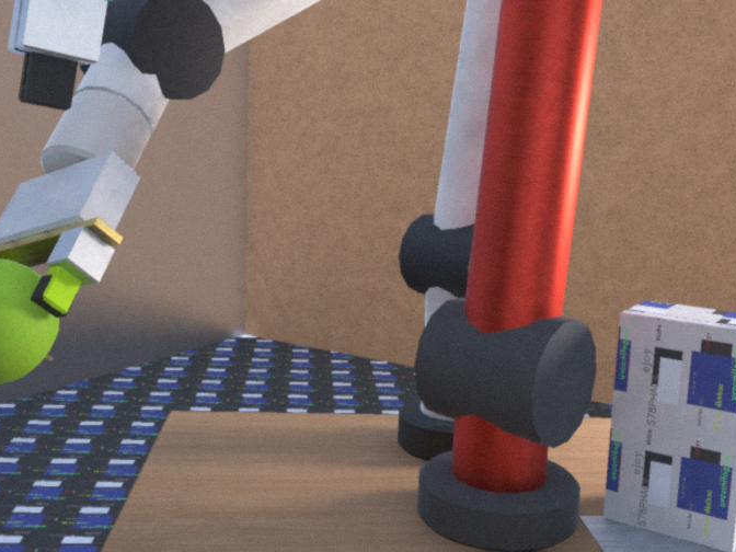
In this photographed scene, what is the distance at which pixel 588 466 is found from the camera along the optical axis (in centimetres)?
81.4

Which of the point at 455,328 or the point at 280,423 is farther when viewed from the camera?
the point at 280,423

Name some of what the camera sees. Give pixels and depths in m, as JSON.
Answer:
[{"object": "box", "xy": [687, 421], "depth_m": 0.657}]

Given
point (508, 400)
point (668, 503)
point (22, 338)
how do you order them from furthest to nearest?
point (668, 503), point (508, 400), point (22, 338)

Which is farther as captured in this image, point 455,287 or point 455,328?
point 455,287

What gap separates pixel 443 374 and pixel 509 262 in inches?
3.73

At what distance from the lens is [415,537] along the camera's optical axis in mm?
661

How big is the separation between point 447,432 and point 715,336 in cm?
25.3

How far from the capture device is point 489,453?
25.83 inches

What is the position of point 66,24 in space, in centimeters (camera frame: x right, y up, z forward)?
(-11.7, 9.7, 35.0)

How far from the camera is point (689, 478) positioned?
2.169ft

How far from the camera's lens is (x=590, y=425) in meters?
0.93

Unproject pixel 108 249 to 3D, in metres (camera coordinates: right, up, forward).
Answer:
(-0.151, 0.016, 0.528)

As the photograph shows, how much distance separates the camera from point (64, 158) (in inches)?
22.69

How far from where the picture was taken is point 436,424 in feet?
2.64

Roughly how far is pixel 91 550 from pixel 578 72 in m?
2.31

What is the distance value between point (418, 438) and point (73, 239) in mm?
399

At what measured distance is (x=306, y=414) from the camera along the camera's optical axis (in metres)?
0.93
